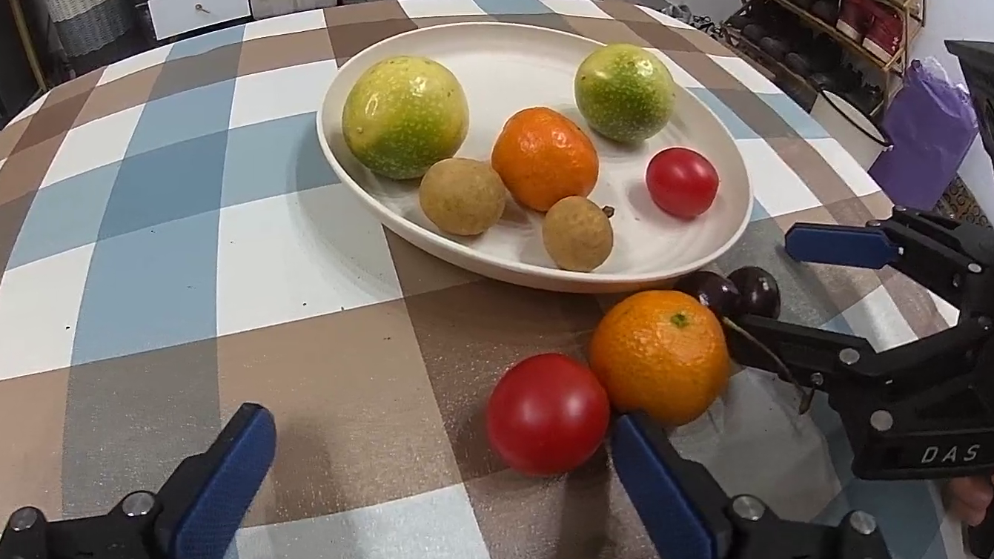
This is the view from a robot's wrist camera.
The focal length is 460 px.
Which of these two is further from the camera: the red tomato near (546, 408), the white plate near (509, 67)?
The white plate.

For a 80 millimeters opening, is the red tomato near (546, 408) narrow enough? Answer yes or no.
Yes.

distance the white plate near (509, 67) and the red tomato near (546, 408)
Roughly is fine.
Approximately 26 centimeters.

